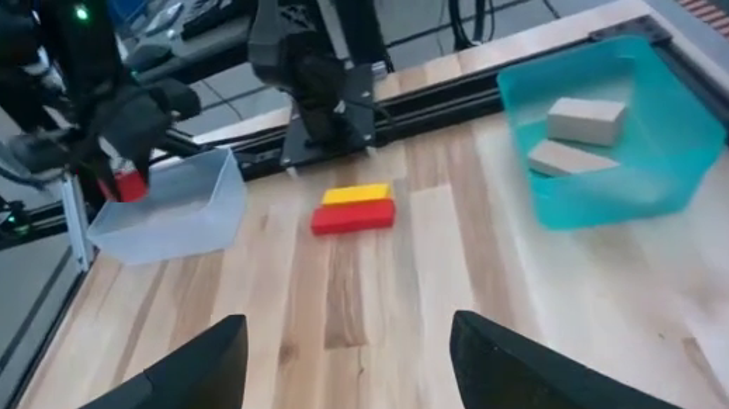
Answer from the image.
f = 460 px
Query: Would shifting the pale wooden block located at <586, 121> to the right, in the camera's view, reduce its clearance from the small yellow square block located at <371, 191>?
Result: no
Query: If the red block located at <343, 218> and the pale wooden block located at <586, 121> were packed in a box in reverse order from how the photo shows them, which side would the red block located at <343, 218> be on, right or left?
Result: right
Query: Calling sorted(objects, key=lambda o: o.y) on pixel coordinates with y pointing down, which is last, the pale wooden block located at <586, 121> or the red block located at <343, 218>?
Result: the red block
